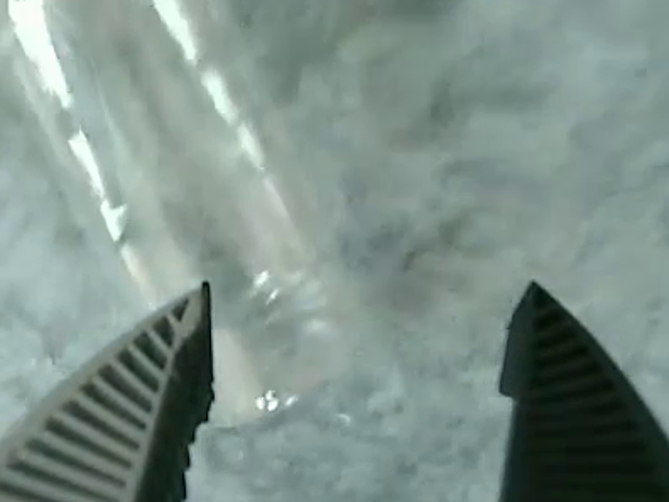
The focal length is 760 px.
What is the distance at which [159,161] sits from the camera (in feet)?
0.51

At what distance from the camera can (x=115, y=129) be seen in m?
0.15

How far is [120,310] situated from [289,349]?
39 millimetres

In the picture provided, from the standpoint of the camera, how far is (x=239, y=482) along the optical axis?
0.605 feet

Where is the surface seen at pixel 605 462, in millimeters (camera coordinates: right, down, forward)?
(32, 25, 93)

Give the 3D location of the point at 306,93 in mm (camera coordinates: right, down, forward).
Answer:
(-5, -31, 149)

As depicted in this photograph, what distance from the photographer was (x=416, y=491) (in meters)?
0.18

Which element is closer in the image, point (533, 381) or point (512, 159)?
point (533, 381)

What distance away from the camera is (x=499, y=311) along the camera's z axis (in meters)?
0.17

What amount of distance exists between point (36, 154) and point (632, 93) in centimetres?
11.9

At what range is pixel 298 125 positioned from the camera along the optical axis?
5.96 inches

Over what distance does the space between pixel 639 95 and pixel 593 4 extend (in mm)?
20

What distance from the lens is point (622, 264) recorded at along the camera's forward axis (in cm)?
16.2

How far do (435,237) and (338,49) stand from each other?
0.04 m

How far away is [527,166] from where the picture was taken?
155 millimetres

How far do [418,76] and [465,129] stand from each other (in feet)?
0.05

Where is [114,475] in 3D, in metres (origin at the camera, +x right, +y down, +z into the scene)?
(-0.026, 0.027, 0.090)

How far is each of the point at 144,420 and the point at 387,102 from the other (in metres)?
0.08

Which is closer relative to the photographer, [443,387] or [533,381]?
[533,381]

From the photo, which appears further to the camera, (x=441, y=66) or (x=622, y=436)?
(x=441, y=66)

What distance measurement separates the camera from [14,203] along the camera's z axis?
0.16 m
